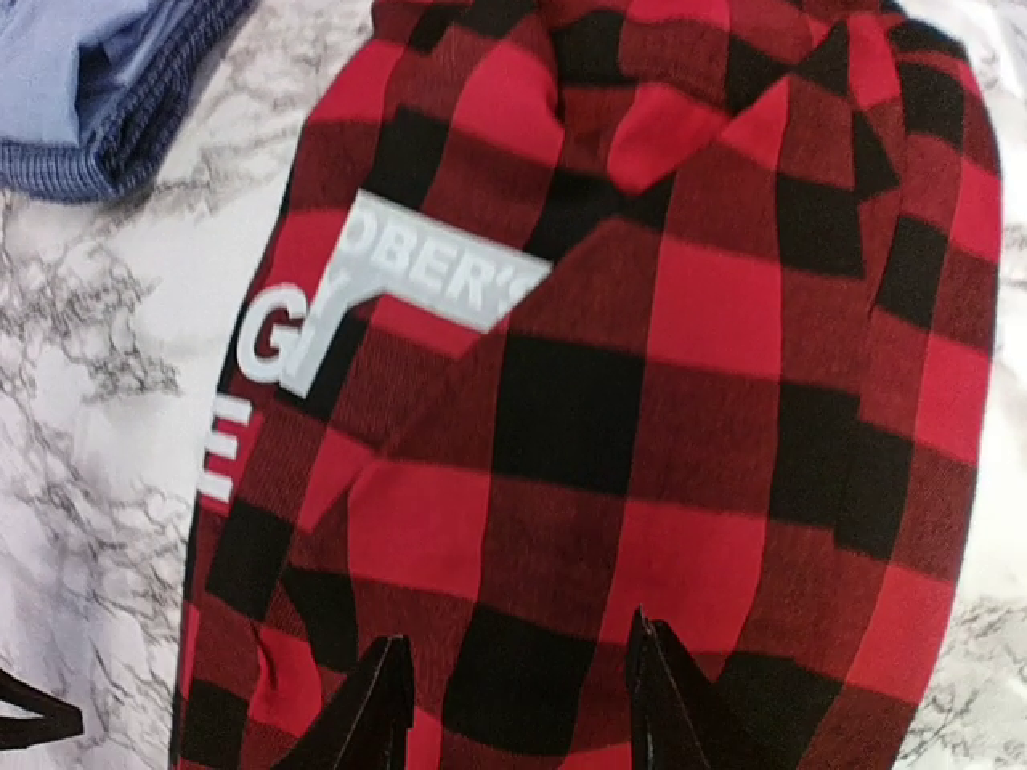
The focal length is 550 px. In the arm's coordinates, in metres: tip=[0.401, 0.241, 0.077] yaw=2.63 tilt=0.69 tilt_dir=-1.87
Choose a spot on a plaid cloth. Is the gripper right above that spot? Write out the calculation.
Plaid cloth: pixel (714, 429)
Going straight down, the gripper lands at: (538, 609)
Gap right in the image ≈ 0.050 m
Gap up in the image ≈ 0.048 m
Image right, in the arm's axes = (cos(yaw), sin(yaw)) = (cos(2.63), sin(2.63)) = (-0.872, 0.490)
Image up, in the arm's axes = (-sin(yaw), cos(yaw)) = (-0.490, -0.872)
Move = gap right · image right + gap up · image up = 0.050 · (-0.872, 0.490) + 0.048 · (-0.490, -0.872) = (-0.067, -0.017) m
Target = tip + move = (0.401, 0.241) + (-0.067, -0.017) = (0.334, 0.224) m
Length of the move = √((-0.067)² + (-0.017)²) = 0.069 m
Lined up (within 0.02 m)? 0.069 ≥ 0.02, so no
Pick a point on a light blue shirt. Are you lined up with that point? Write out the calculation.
Light blue shirt: pixel (73, 55)
Going straight down, the gripper lands at: (538, 609)
Gap right in the image ≈ -0.183 m
Gap up in the image ≈ 0.203 m
Image right, in the arm's axes = (cos(yaw), sin(yaw)) = (cos(2.63), sin(2.63)) = (-0.872, 0.490)
Image up, in the arm's axes = (-sin(yaw), cos(yaw)) = (-0.490, -0.872)
Move = gap right · image right + gap up · image up = -0.183 · (-0.872, 0.490) + 0.203 · (-0.490, -0.872) = (0.060, -0.267) m
Target = tip + move = (0.401, 0.241) + (0.060, -0.267) = (0.461, -0.026) m
Length of the move = √(0.060² + (-0.267)²) = 0.274 m
Lined up (within 0.02 m)? 0.274 ≥ 0.02, so no
